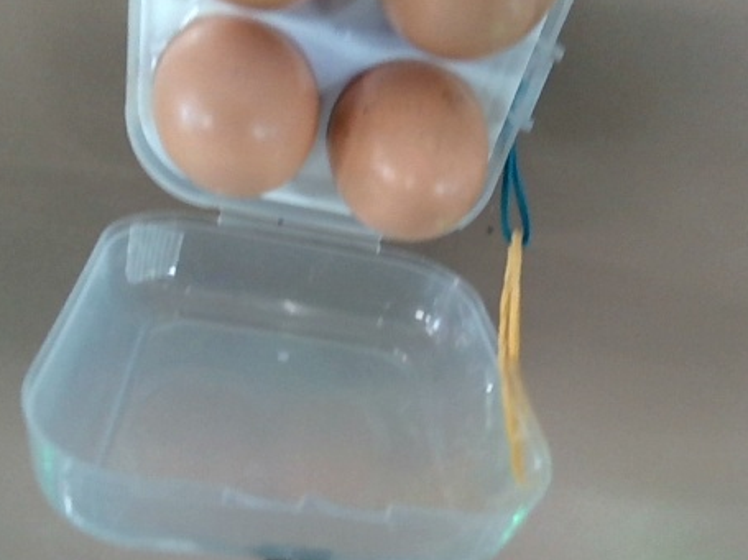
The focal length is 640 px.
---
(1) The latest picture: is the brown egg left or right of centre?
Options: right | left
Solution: left
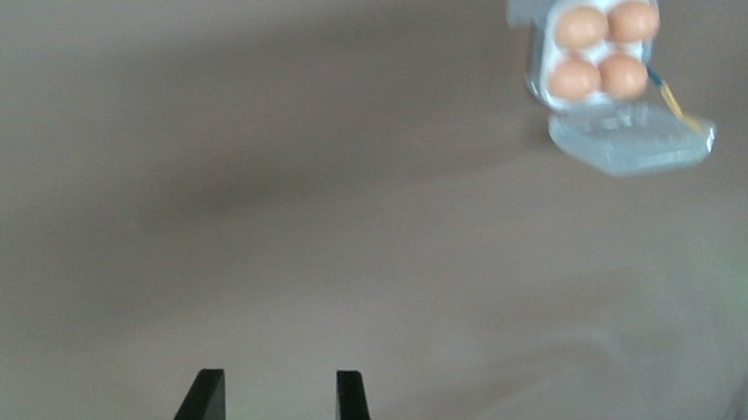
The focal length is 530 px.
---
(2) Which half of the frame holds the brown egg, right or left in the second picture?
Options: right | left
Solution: right
